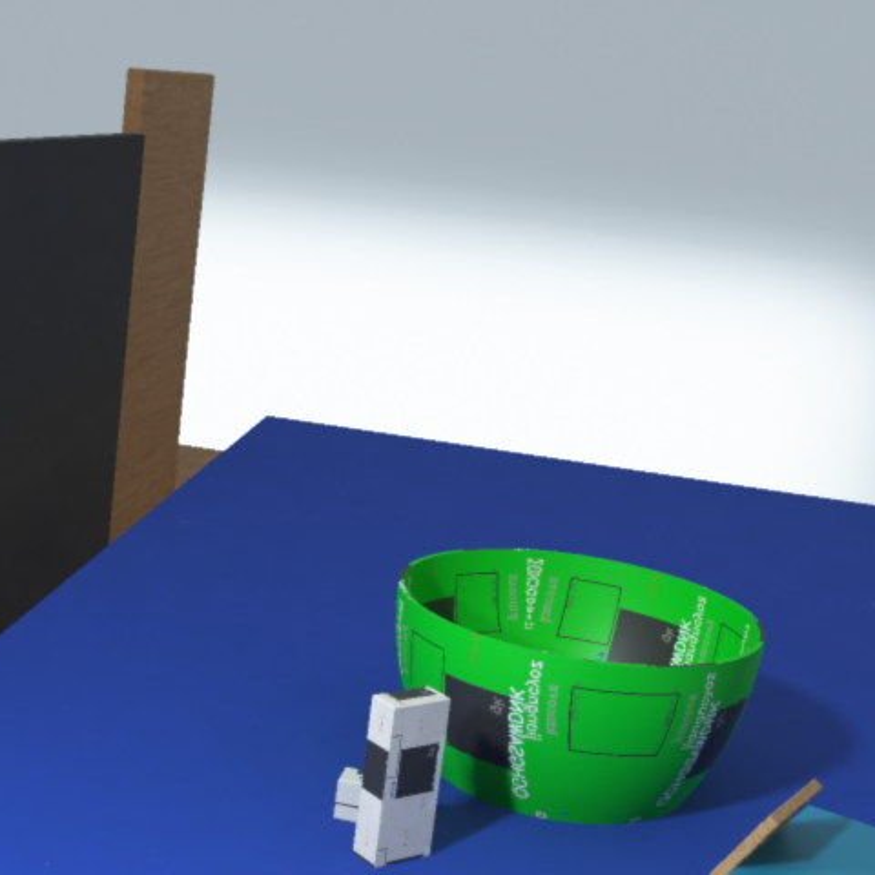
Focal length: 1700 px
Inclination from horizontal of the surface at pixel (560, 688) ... 85 deg
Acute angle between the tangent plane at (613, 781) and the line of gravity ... 21 deg
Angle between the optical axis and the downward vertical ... 78 deg
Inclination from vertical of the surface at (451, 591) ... 7 deg
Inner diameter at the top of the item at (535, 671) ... 230 mm
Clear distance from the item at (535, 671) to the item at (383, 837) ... 55 mm
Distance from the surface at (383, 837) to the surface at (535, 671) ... 134 mm
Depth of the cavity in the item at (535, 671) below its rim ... 112 mm
